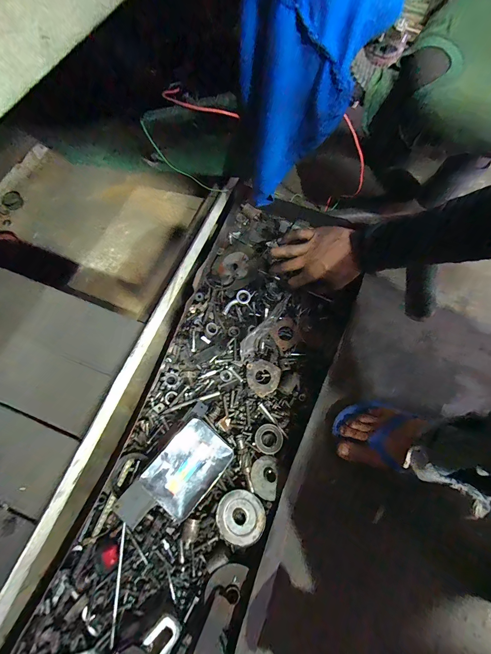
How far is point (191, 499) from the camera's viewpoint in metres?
0.425

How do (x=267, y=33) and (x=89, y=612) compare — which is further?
(x=89, y=612)

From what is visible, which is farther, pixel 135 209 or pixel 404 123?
pixel 135 209

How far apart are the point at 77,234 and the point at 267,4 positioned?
564 mm

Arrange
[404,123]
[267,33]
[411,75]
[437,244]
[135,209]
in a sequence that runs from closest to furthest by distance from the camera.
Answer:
[267,33] → [437,244] → [411,75] → [404,123] → [135,209]

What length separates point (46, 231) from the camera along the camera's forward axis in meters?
0.633

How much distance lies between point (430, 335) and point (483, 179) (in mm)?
328

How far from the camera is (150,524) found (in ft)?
1.373

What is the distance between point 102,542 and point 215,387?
0.277 metres

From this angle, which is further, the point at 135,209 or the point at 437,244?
the point at 135,209

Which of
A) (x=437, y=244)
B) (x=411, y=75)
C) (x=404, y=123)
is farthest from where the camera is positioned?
(x=404, y=123)

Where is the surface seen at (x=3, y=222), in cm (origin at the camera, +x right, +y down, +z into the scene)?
(-55.3, -23.8, 64.1)

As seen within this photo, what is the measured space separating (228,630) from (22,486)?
0.328 metres

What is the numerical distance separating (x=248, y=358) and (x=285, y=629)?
43.9cm

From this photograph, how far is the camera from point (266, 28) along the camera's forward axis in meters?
0.270

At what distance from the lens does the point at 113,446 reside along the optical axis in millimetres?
488

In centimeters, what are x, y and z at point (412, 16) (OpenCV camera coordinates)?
(47.9, -89.4, 80.7)

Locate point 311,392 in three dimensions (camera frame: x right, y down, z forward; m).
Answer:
(0.121, 0.120, 0.512)

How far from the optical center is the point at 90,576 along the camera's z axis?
39.1 cm

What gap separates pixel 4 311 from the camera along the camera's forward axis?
16.76 inches

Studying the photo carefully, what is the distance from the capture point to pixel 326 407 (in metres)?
0.508

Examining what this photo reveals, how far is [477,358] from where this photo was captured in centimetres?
56.2

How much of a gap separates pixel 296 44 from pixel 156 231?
464mm
